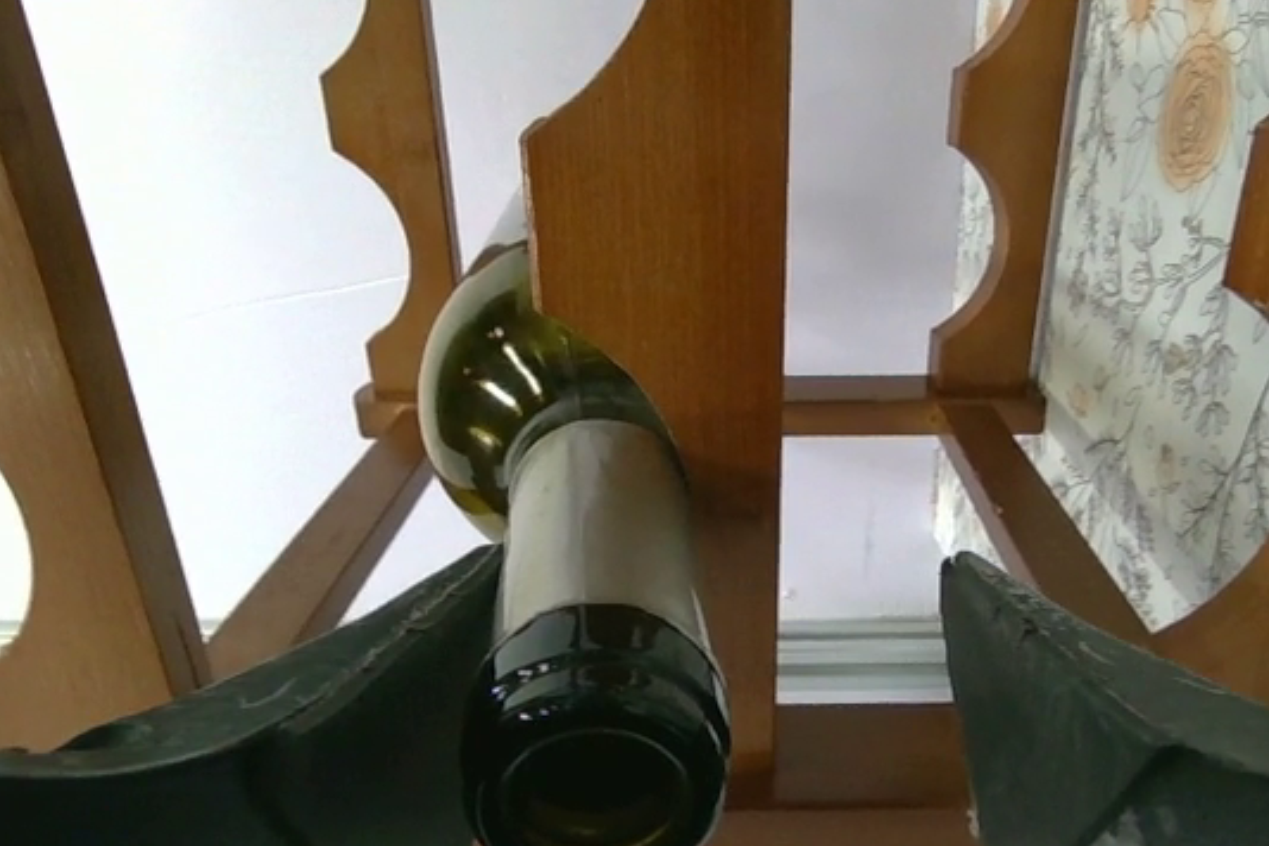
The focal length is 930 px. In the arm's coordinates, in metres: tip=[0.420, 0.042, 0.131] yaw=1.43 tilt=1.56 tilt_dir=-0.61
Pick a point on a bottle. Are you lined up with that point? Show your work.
Bottle: at (597, 735)
Where the gripper would land, going straight down: (728, 577)
Error right in the image ≈ -0.013 m
Error up in the image ≈ 0.054 m (measured in the arm's xy plane; from this camera angle, the point appears below the landing spot)
Image right, in the arm's axes = (cos(yaw), sin(yaw)) = (cos(1.43), sin(1.43)) = (0.140, 0.990)
Image up, in the arm's axes = (-sin(yaw), cos(yaw)) = (-0.990, 0.140)
Move = error right × image right + error up × image up = -0.013 × (0.140, 0.990) + 0.054 × (-0.990, 0.140) = (-0.055, -0.005) m
New position = tip + move = (0.420, 0.042) + (-0.055, -0.005) = (0.365, 0.037) m
Length of the move = √((-0.055)² + (-0.005)²) = 0.055 m
Lined up (within 0.02 m)? 0.055 ≥ 0.02, so no
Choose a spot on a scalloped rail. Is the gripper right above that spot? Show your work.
Scalloped rail: at (381, 86)
Where the gripper would land, going straight down: (728, 577)
Error right in the image ≈ -0.073 m
Error up in the image ≈ -0.204 m (measured in the arm's xy plane; from this camera angle, the point appears above the landing spot)
Image right, in the arm's axes = (cos(yaw), sin(yaw)) = (cos(1.43), sin(1.43)) = (0.140, 0.990)
Image up, in the arm's axes = (-sin(yaw), cos(yaw)) = (-0.990, 0.140)
Move = error right × image right + error up × image up = -0.073 × (0.140, 0.990) + (-0.204) × (-0.990, 0.140) = (0.192, -0.101) m
New position = tip + move = (0.420, 0.042) + (0.192, -0.101) = (0.612, -0.059) m
Length of the move = √(0.192² + (-0.101)²) = 0.217 m
Lined up (within 0.02 m)? 0.217 ≥ 0.02, so no
